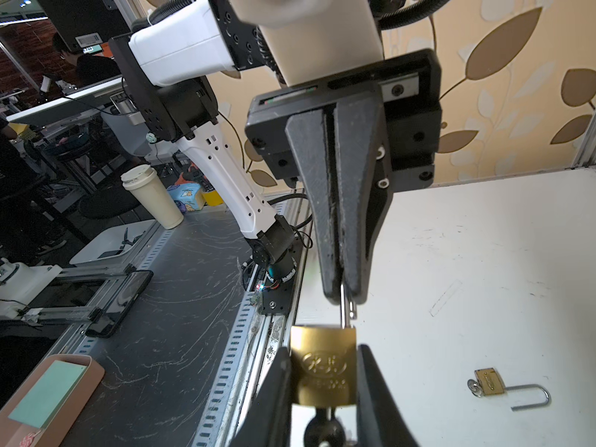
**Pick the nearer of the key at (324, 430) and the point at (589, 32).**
It's the key at (324, 430).

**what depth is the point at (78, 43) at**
Somewhere near 682 mm.

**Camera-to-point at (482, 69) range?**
It's roughly 520 mm from the lens.

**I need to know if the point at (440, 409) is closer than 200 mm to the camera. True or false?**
False

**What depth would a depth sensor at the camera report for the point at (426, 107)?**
Estimated at 123 mm.

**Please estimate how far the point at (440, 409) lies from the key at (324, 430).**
That's roughly 366 mm.

